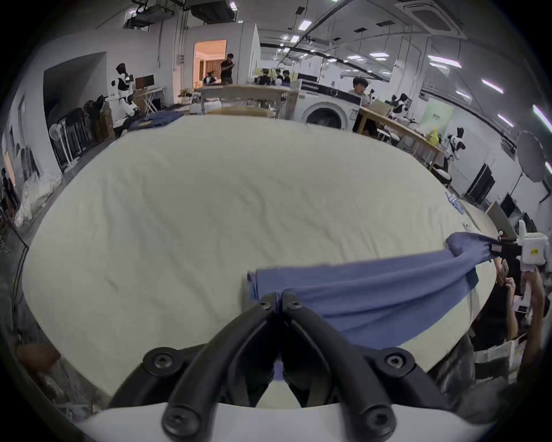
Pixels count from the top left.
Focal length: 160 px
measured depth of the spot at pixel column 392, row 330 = 13 centimeters
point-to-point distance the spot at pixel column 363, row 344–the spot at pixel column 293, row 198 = 27 centimeters
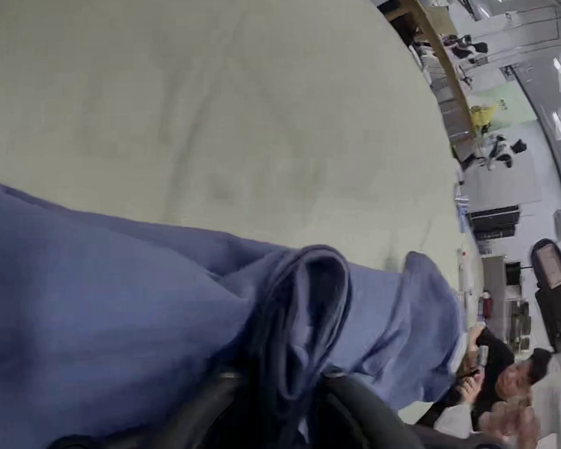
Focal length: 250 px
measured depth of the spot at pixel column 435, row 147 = 58 centimeters
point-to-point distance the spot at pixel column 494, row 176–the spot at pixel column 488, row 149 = 98 centimeters
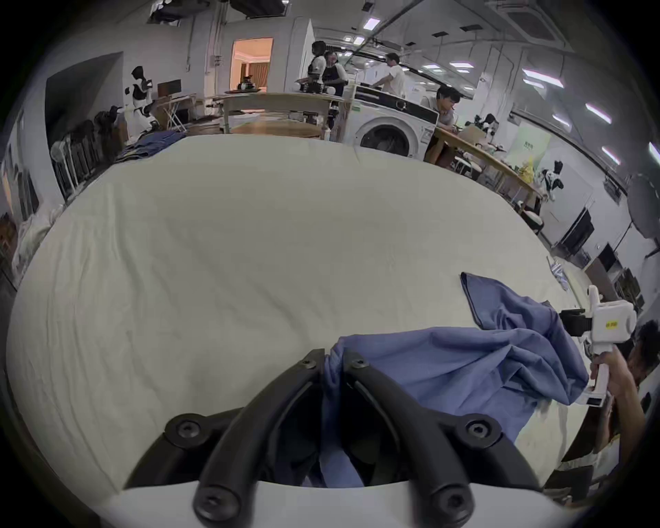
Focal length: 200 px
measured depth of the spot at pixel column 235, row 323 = 17 centimeters
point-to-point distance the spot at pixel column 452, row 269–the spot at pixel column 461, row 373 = 20 centimeters
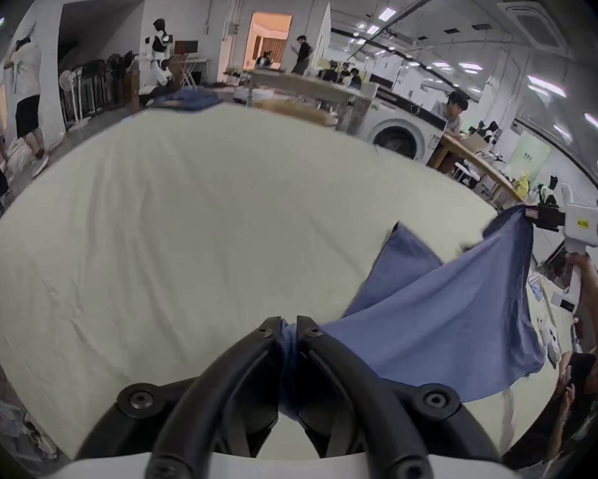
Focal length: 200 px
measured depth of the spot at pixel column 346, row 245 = 32 centimeters
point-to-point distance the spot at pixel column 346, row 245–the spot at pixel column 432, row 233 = 28 centimeters
